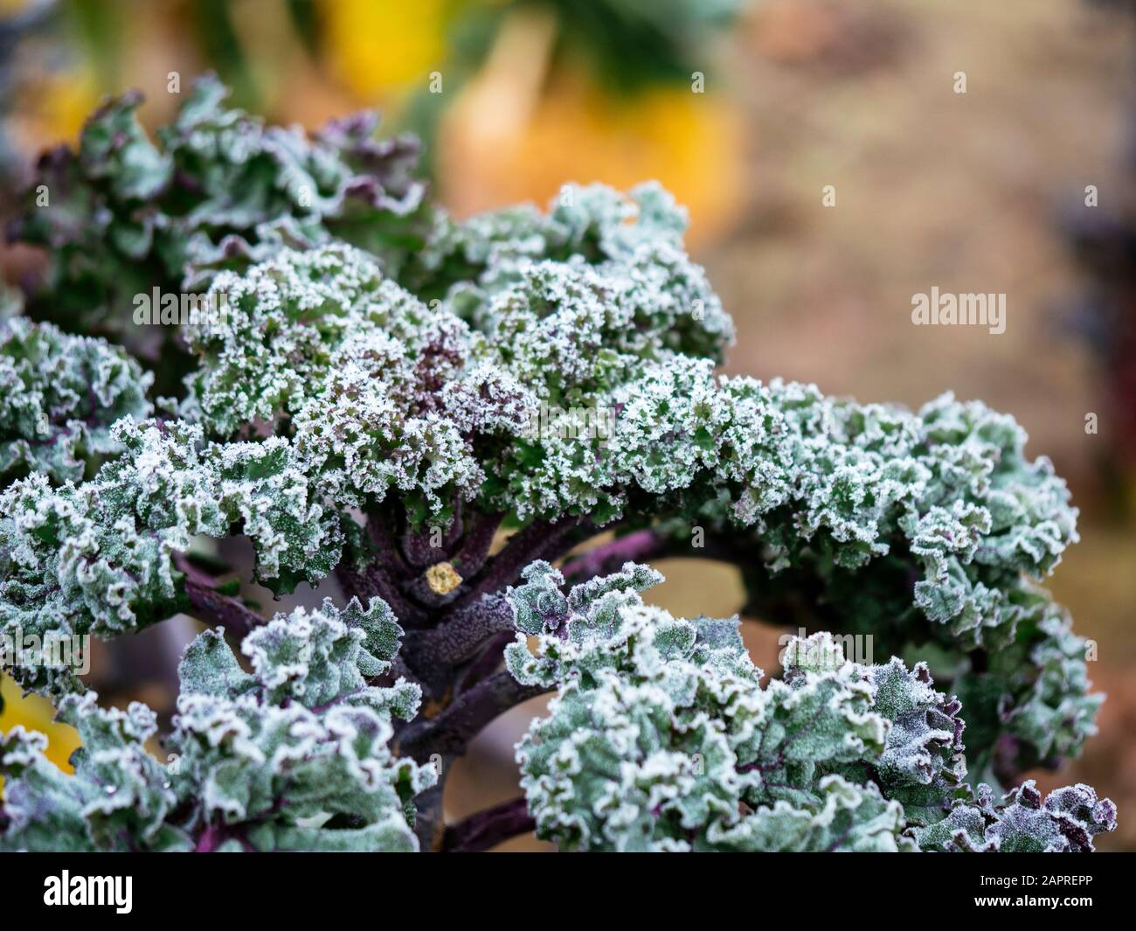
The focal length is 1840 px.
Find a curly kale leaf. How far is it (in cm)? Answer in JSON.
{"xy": [737, 735], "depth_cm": 52.9}
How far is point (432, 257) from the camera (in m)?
0.651
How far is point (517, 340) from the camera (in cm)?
57.7
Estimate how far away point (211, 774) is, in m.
0.514
